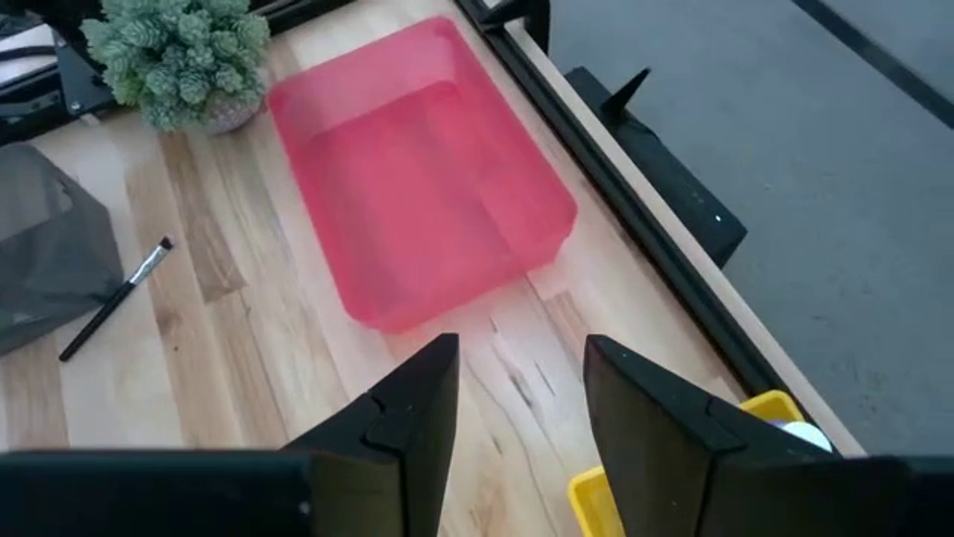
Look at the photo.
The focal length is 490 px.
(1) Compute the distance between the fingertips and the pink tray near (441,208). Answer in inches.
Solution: 13.8
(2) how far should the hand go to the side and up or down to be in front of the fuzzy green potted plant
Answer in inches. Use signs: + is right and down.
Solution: (-10.4, -3.5)
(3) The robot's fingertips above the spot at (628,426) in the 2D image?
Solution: yes
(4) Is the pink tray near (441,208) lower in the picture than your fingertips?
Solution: no
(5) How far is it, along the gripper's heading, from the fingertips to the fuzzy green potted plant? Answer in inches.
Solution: 13.6
